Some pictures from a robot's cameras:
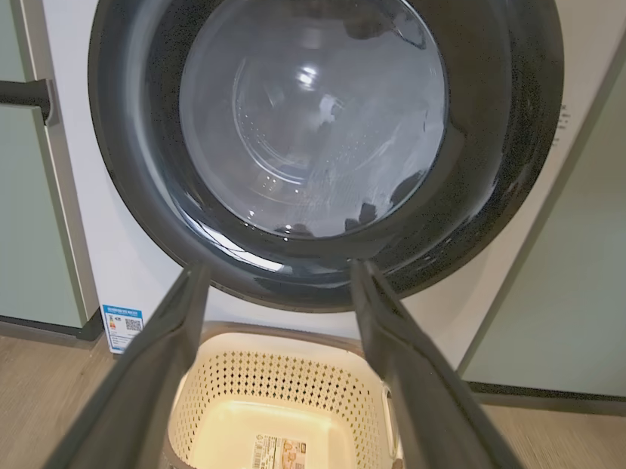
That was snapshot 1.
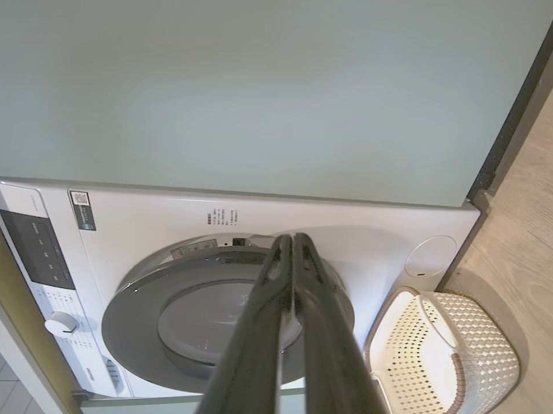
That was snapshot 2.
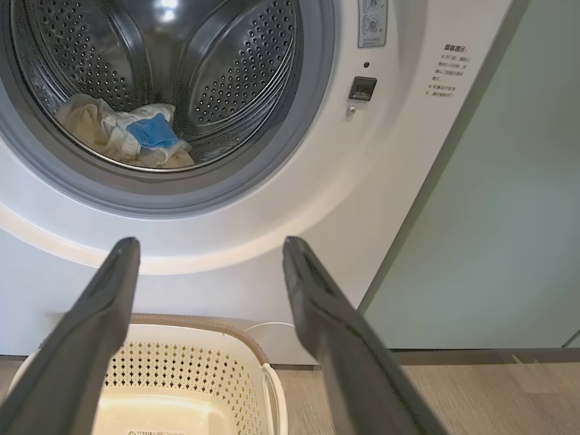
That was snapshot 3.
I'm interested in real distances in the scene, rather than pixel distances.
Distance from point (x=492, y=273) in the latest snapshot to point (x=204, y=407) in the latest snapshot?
44.1 centimetres.
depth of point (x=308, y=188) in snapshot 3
41.8 centimetres.
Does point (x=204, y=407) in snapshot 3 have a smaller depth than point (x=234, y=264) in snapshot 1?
Nope.
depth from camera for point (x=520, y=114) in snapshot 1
35.8 centimetres.
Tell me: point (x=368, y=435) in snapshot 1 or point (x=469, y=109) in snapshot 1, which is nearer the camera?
Point (x=469, y=109) in snapshot 1.
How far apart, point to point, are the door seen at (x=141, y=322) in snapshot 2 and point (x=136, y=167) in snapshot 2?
30.8 centimetres.
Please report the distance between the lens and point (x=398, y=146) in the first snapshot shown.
42.1 centimetres.
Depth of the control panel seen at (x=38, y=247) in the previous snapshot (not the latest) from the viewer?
45.0 centimetres.
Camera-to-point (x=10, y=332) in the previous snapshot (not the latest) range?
48.8 centimetres.
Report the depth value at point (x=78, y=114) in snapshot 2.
34.3 centimetres.
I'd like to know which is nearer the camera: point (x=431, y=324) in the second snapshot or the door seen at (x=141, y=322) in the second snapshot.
Point (x=431, y=324) in the second snapshot.
